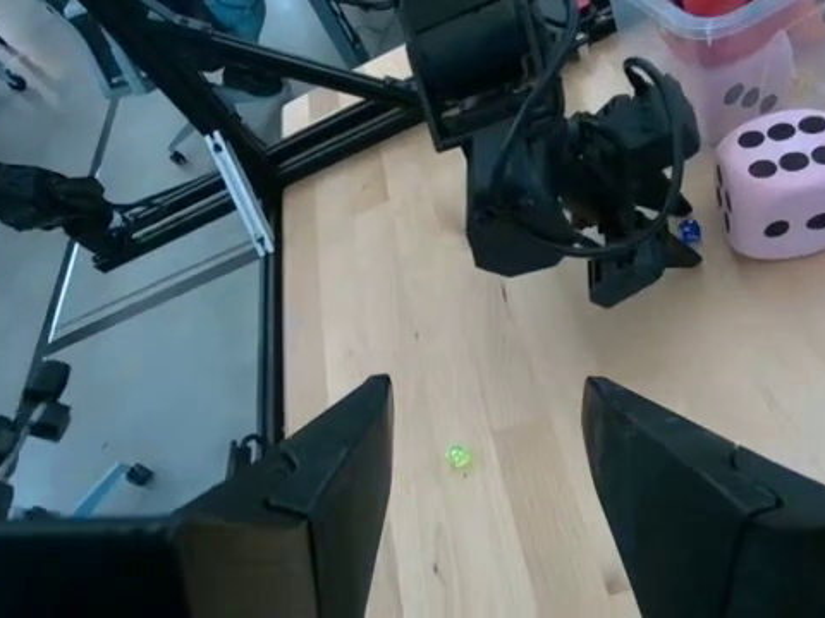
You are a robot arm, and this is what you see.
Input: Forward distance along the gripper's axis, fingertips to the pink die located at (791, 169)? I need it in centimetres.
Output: 28.1 centimetres
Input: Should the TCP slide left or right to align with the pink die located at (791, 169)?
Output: Right
